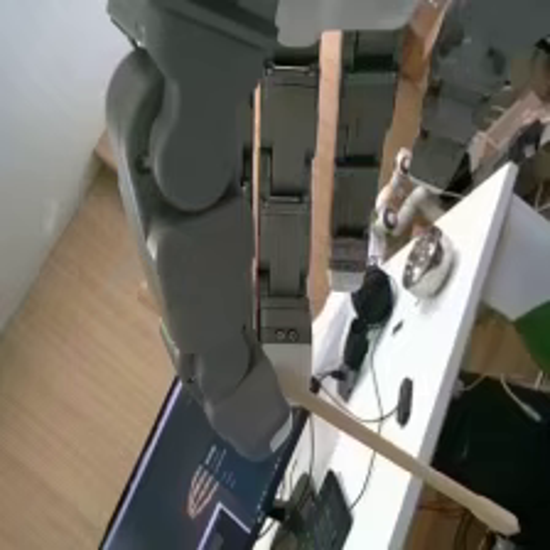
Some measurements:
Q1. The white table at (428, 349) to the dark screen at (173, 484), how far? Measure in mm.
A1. 633

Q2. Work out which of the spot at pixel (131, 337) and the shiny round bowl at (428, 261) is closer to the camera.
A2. shiny round bowl at (428, 261)

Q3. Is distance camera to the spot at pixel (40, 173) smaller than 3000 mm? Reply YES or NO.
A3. YES.

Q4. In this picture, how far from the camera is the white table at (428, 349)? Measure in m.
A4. 0.578

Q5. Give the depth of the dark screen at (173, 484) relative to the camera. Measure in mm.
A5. 810

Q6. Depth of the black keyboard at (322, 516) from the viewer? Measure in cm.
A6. 65.1

